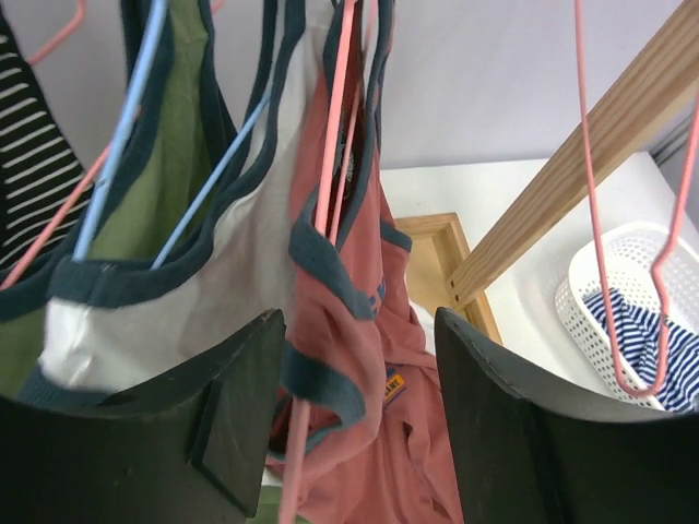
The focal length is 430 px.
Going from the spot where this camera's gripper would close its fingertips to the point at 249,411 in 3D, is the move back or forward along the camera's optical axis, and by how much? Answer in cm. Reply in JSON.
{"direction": "back", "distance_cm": 4.4}

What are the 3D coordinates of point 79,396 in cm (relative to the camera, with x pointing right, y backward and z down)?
(-12.5, -19.1, 6.1)

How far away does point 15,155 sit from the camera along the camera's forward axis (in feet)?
0.909

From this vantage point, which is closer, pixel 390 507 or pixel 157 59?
pixel 157 59

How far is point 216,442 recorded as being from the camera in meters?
0.083

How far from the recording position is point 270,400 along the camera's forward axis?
12.6cm

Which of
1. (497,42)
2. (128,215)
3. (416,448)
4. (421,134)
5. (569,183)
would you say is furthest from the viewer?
(421,134)

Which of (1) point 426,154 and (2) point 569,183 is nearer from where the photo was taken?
(2) point 569,183

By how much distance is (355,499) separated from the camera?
0.471 m

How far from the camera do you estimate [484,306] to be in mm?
599

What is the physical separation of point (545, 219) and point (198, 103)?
0.329m

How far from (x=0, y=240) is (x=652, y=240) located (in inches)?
32.19

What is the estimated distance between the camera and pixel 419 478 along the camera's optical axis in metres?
0.469

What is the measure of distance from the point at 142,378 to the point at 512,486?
213 mm

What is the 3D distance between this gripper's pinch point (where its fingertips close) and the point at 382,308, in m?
0.304

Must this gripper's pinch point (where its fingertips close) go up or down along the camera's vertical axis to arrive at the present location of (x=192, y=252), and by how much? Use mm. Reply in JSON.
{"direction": "up", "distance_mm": 25}

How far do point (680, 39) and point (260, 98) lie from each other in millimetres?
270

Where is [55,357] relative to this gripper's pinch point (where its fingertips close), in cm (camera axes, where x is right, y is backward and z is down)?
(-12.4, -2.4, 2.0)

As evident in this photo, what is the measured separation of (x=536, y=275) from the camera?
693 mm

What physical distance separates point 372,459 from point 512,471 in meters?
0.451

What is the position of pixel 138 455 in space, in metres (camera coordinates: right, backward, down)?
(-0.028, -0.055, 0.025)

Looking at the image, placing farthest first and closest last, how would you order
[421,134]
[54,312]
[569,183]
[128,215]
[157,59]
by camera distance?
[421,134] → [569,183] → [128,215] → [157,59] → [54,312]

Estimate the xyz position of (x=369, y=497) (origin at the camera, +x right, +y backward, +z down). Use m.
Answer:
(0.016, -0.470, 0.260)

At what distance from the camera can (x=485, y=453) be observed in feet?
0.294

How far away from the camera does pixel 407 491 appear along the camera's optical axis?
0.464m

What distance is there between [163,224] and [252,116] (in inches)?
4.39
